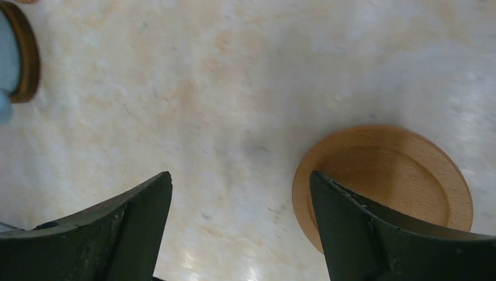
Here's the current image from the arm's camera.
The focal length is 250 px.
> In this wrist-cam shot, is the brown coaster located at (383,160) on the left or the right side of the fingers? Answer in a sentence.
That's right.
